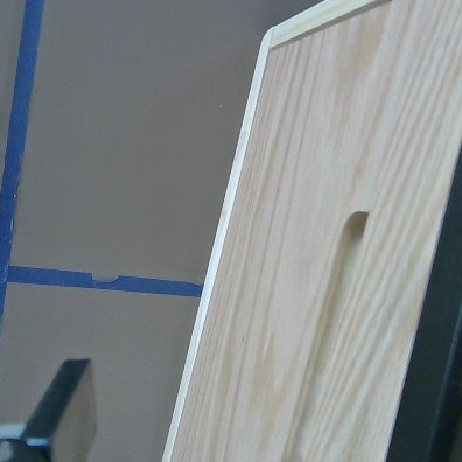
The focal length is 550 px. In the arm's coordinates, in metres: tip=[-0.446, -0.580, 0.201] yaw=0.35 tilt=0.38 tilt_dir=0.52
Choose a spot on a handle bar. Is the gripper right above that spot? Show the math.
Handle bar: at (456, 280)
Spot straight below the gripper: (126, 263)
Offset right in the picture ≈ 0.029 m
Offset up in the picture ≈ 0.035 m (as if seen from straight overhead; perspective puts the point's pixel below the landing spot)
Picture right, in the arm's axes = (cos(yaw), sin(yaw)) = (cos(0.35), sin(0.35)) = (0.939, 0.343)
Picture up, in the arm's axes = (-sin(yaw), cos(yaw)) = (-0.343, 0.939)
Move = offset right × picture right + offset up × picture up = 0.029 × (0.939, 0.343) + 0.035 × (-0.343, 0.939) = (0.015, 0.043) m
Goal = tip + move = (-0.446, -0.580) + (0.015, 0.043) = (-0.431, -0.537) m
Distance to move = √(0.015² + 0.043²) = 0.046 m
Lined up (within 0.02 m)? 0.046 ≥ 0.02, so no
